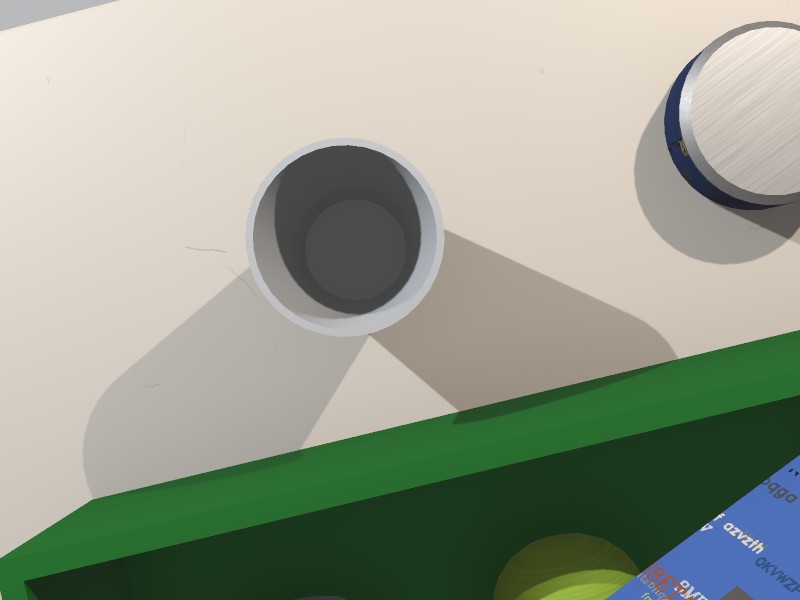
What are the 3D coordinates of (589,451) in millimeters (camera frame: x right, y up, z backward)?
(93, -74, -492)

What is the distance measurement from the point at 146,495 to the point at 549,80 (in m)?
0.276

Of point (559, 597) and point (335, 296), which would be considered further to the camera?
point (335, 296)

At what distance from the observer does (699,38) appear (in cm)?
49.5

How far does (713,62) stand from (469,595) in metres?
0.277

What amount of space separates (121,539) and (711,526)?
0.223m

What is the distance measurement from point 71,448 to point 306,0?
24.9 cm

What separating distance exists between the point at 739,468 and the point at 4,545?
36.2cm

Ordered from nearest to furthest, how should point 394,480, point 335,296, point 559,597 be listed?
point 394,480 < point 559,597 < point 335,296

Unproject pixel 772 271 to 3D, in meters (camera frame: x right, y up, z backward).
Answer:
(0.183, 0.014, -0.495)

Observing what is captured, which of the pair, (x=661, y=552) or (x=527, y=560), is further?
(x=661, y=552)

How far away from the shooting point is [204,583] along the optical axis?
492mm

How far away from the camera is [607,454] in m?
0.492

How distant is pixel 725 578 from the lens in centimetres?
36.2

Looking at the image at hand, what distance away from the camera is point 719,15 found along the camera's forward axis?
0.495 m

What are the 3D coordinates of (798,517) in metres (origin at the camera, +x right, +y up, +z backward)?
(0.146, -0.080, -0.369)

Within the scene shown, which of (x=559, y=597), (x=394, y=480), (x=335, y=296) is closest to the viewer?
(x=394, y=480)

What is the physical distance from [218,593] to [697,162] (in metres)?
0.307

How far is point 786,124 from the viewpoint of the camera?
1.509ft

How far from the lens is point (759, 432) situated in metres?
0.492

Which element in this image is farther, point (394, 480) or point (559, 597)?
point (559, 597)

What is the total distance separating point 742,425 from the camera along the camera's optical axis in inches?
19.36

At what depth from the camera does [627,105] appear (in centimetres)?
49.5
